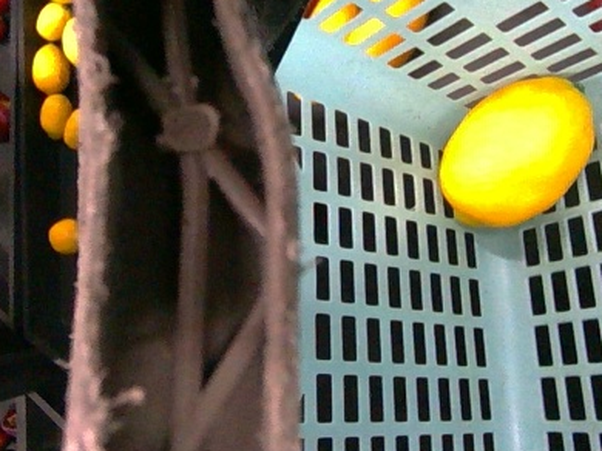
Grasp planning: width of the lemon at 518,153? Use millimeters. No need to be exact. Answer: The estimated width of the lemon at 518,153 is 83mm.
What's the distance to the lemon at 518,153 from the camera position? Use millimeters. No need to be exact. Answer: The distance between the camera and the lemon at 518,153 comes out to 294mm.
